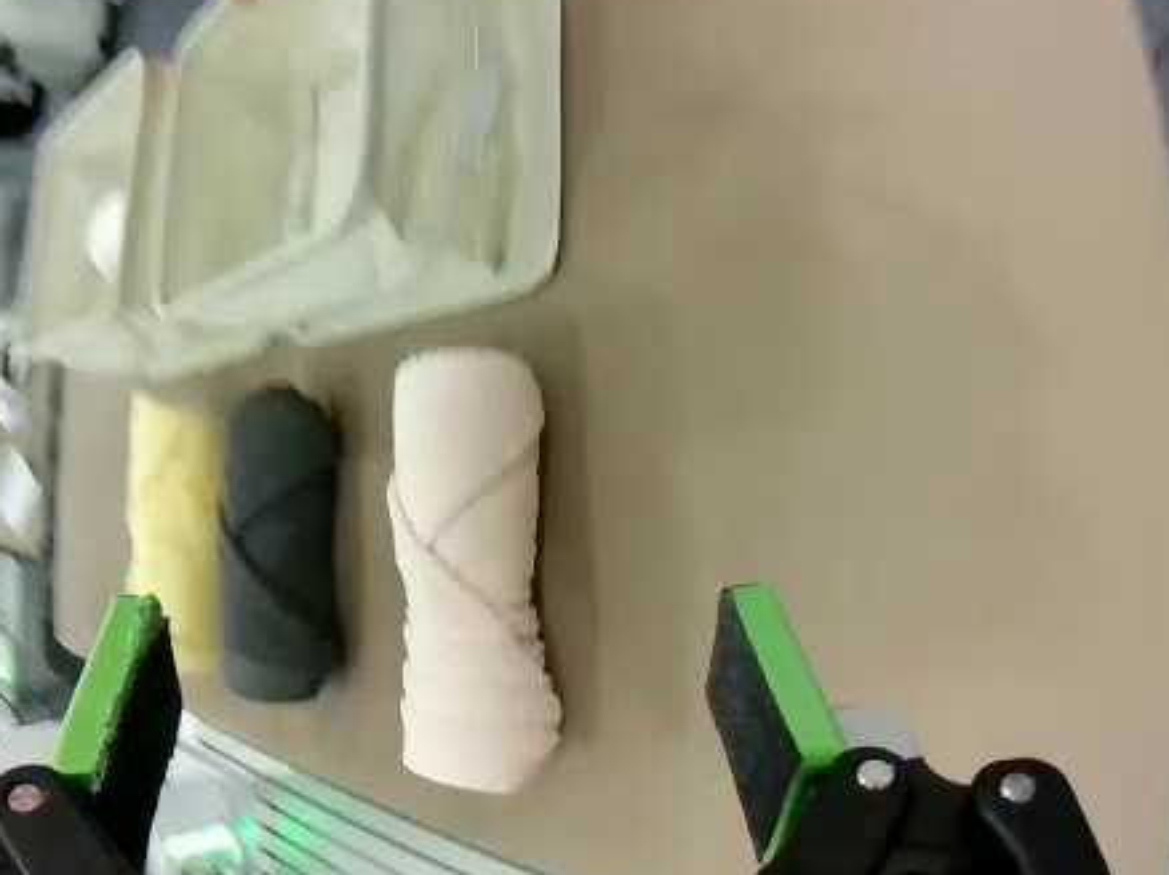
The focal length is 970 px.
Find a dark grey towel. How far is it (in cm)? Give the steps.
Location: (284, 438)
Opposite edges: (280, 388), (280, 700)
Size in pixels = 700 − 388 = 312 px
Real size ≈ 20.4 cm
Distance from the camera = focal length × real size / size in pixels = 970 × 20.4 / 312 = 63.4 cm
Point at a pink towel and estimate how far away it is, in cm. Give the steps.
Location: (479, 708)
Opposite edges: (459, 349), (484, 792)
Size in pixels = √((484 − 459)² + (792 − 349)²) = 444 px
Real size ≈ 21.8 cm
Distance from the camera = focal length × real size / size in pixels = 970 × 21.8 / 444 = 47.6 cm
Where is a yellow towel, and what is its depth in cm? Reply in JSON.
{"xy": [177, 441], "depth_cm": 74.1}
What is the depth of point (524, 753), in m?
0.446
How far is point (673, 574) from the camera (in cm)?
43.4
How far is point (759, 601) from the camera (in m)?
0.126
